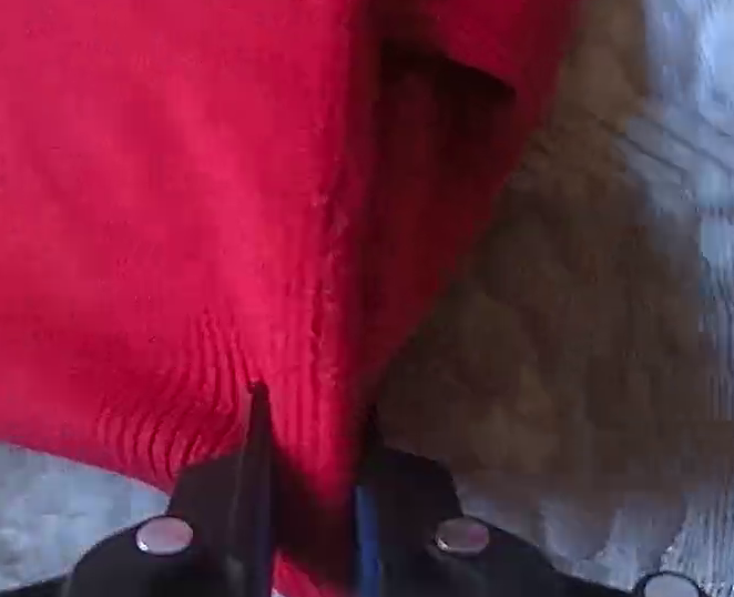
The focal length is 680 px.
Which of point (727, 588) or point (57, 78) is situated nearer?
point (727, 588)

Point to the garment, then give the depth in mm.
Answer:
[110,93], 176 mm

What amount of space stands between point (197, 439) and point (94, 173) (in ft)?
0.265

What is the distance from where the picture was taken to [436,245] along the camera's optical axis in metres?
0.134

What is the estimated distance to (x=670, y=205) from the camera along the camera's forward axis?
13.1 cm

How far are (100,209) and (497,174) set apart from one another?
10.9cm

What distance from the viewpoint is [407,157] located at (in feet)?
0.428

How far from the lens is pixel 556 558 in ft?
0.476

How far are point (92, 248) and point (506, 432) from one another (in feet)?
0.393

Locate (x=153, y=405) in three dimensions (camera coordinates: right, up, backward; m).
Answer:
(-0.054, -0.028, -0.167)

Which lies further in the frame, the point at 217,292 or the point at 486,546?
the point at 217,292

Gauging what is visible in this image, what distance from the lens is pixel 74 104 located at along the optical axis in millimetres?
183

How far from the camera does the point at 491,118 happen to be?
0.436 feet

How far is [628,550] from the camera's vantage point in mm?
138

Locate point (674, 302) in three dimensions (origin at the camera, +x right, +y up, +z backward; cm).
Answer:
(6.4, -0.2, -13.2)

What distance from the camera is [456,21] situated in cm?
12.8

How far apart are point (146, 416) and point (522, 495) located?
9.5 centimetres

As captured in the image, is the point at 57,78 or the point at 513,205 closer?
the point at 513,205
